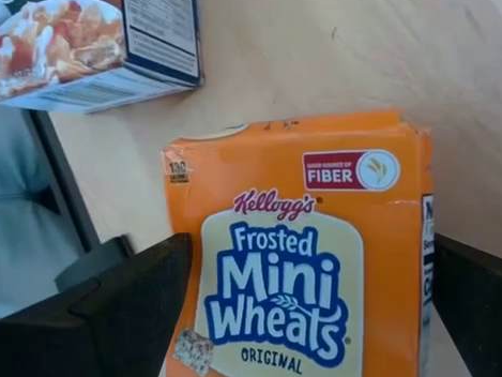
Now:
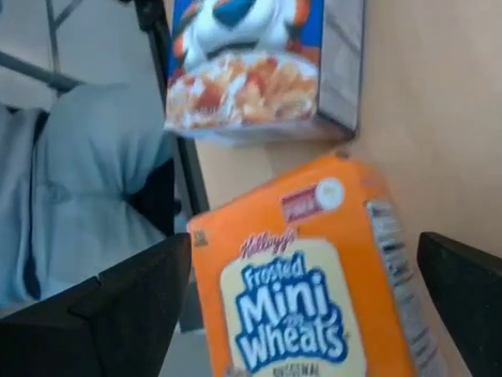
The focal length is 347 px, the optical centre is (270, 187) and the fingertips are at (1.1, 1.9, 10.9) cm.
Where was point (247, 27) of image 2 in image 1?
out of view
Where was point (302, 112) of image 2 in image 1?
[112, 59]
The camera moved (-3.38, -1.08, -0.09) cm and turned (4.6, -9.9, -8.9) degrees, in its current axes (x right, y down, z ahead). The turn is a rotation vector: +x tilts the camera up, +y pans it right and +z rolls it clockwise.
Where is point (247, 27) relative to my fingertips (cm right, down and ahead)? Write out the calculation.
In image 1: out of view, so can't triangulate
Estimated depth ≈ 12.9 cm
Right of the camera = (x - centre x) × depth / focal length = (247 - 270) × 12.9 / 347 = -0.9 cm
Down from the camera = (y - centre y) × depth / focal length = (27 - 187) × 12.9 / 347 = -5.9 cm
From the fingertips = (right, down, depth) - fingertips = (-0.9, -5.9, 12.9) - (1.1, 1.9, 10.9) = (-2.0, -7.8, 2.0) cm
Between the fingers? no
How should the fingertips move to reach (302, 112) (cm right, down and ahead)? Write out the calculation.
In image 1: (112, 59)
Lens distortion: small
Without the rotation = (112, 59) rotated by (-4.6, 9.9, 8.9) degrees = (200, 79)
Disparity in x = 200 - 302 = -102 px
Pixels from centre = 200 - 270 = -70 px
Depth = (focal length × move right - pixels from centre × move ahead) / disparity = (347 × (-3.38) - (-70) × (-0.09)) / (-102) = (-1172.86 - 6.3) / (-102) = -1179.16 / (-102) = 11.6 cm
Right of the camera = (x - centre x) × depth / focal length = (302 - 270) × 11.6 / 347 = 1.1 cm
Down from the camera = (y - centre y) × depth / focal length = (112 - 187) × 11.6 / 347 = -2.5 cm
From the fingertips = (right, down, depth) - fingertips = (1.1, -2.5, 11.6) - (1.1, 1.9, 10.9) = (0.0, -4.4, 0.7) cm
Between the fingers? no
